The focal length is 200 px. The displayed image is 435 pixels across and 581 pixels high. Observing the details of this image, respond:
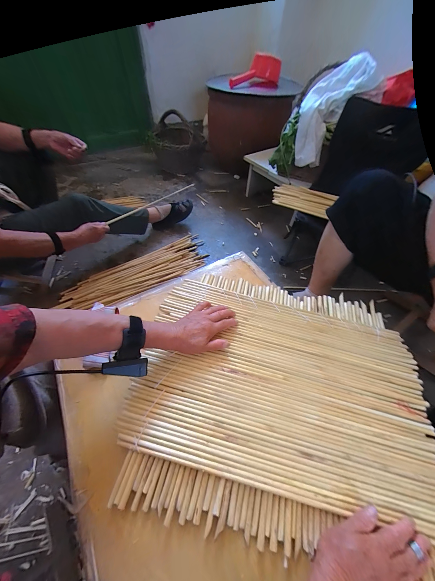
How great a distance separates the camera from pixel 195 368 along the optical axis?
0.402 metres

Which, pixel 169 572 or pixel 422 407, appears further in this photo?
pixel 422 407

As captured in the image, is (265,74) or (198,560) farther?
(265,74)

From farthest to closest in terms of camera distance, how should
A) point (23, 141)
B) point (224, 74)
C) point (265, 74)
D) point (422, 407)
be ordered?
point (224, 74), point (265, 74), point (23, 141), point (422, 407)

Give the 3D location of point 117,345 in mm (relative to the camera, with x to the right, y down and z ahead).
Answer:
(-162, 90, 327)

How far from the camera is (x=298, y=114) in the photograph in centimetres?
71.5

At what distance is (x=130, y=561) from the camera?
0.274m

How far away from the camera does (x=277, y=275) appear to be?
885 mm

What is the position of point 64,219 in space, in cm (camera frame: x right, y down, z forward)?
(-54.0, -24.8, 70.9)

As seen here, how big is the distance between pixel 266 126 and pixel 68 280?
4.389 feet

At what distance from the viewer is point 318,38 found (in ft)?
2.837

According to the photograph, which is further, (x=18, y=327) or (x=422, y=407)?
(x=422, y=407)

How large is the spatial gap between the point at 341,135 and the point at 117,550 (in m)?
1.128

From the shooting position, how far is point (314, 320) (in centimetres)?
47.4

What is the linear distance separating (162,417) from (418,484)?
1.379 ft

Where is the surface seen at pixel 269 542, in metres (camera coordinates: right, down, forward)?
(0.073, 0.355, 0.283)

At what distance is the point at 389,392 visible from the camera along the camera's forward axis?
0.390 m

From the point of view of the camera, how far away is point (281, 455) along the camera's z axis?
0.330 m

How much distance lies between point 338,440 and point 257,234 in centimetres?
87.7

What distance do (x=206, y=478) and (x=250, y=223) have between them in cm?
100.9

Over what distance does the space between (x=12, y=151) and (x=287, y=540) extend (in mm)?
1278

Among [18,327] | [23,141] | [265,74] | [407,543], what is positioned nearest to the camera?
[18,327]

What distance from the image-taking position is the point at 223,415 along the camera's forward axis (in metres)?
0.360
